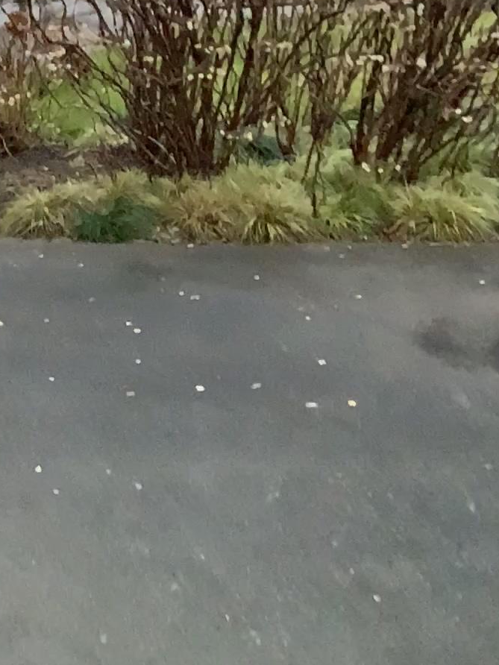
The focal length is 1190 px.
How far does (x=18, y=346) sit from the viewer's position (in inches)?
182

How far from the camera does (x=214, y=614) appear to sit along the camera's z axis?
2877 mm

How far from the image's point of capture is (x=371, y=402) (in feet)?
13.6

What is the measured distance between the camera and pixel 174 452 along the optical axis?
3743mm

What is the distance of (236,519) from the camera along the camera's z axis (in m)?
3.33

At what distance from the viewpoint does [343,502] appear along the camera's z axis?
3.44 m

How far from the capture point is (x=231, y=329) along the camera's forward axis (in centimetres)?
485
